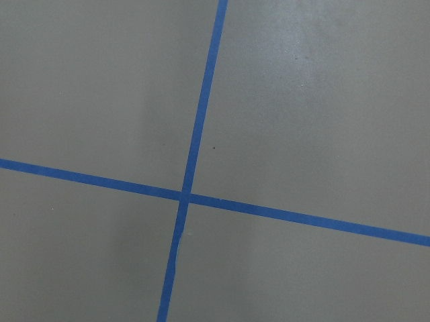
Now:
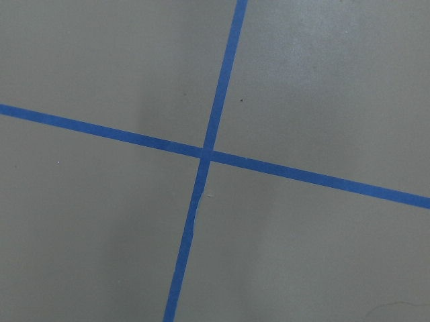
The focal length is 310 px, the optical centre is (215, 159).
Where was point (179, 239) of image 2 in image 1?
[163, 276]
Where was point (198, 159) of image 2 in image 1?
[177, 201]
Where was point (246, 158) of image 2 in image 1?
[221, 199]
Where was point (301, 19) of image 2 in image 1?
[262, 75]
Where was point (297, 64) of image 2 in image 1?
[261, 114]
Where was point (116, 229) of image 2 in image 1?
[105, 269]
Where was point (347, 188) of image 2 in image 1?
[311, 223]
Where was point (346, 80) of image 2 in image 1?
[304, 127]
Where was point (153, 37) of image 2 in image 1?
[134, 96]
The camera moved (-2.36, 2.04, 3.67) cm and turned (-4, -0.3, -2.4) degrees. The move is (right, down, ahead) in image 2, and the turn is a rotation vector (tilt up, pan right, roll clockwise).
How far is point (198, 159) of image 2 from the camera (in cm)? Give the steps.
In image 1: (177, 201)
Lens distortion: small
Without the rotation = (177, 201) rotated by (4, 0.3, 2.4) degrees = (178, 178)
Disparity in x = 178 - 198 = -20 px
Pixels from centre = 178 - 215 = -37 px
Depth = (focal length × move right - pixels from centre × move ahead) / disparity = (310 × (-2.36) - (-37) × 3.67) / (-20) = (-731.6 - (-135.79)) / (-20) = -595.81 / (-20) = 29.8 cm
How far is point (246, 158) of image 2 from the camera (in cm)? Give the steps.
In image 1: (221, 199)
Lens distortion: small
Without the rotation = (221, 199) rotated by (4, 0.3, 2.4) degrees = (221, 177)
Disparity in x = 221 - 246 = -25 px
Pixels from centre = 221 - 215 = 6 px
Depth = (focal length × move right - pixels from centre × move ahead) / disparity = (310 × (-2.36) - 6 × 3.67) / (-25) = (-731.6 - 22.02) / (-25) = -753.62 / (-25) = 30.1 cm
